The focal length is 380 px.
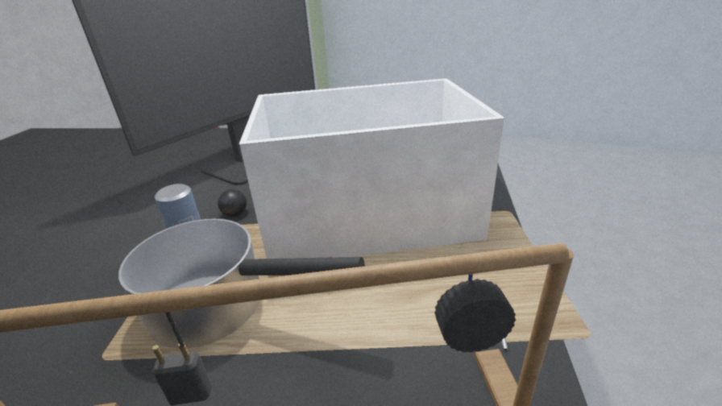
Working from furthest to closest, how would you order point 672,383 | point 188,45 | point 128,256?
point 672,383 > point 188,45 > point 128,256

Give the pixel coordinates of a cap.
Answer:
(474,316)

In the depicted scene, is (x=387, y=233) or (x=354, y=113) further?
(x=354, y=113)

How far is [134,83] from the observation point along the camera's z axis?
724 millimetres

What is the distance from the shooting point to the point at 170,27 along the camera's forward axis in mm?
750

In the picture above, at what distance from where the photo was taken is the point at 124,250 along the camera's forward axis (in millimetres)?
696

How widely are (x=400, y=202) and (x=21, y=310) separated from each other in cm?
46.1

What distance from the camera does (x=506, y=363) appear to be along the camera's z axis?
442 millimetres

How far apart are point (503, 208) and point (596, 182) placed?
2.025 metres

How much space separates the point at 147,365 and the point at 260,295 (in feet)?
1.086

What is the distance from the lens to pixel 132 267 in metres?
0.528

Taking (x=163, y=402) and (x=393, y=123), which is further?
(x=393, y=123)

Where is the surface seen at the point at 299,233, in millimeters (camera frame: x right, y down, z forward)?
(-99, 48, 607)

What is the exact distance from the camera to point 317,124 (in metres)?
0.780

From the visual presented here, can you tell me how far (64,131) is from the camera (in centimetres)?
133.5

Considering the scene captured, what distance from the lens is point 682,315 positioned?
1456mm

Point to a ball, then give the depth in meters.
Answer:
(231, 202), 0.744 meters

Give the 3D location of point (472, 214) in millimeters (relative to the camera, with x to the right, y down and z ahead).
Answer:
(187, 20, 633)

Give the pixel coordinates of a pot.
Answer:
(201, 264)

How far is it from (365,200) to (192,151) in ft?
2.381

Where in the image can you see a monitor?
[196, 66]
